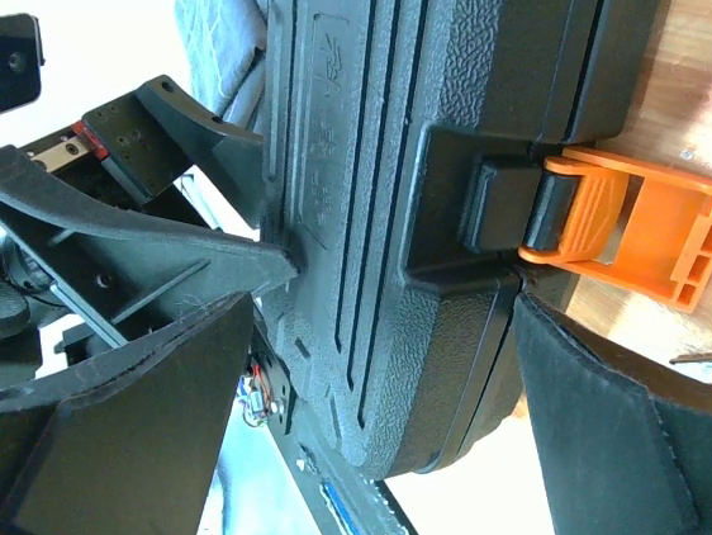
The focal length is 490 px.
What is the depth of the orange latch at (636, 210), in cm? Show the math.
Physical size ≈ 3.4 cm
Endpoints: (613, 284), (652, 163)
Size in pixels = √((652 - 613)² + (284 - 163)²) = 127 px
Depth = focal length × physical size / size in pixels = 490 × 3.4 / 127 = 13.1 cm
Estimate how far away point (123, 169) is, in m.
0.24
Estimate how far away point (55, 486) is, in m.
0.07
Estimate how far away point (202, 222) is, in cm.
27.9
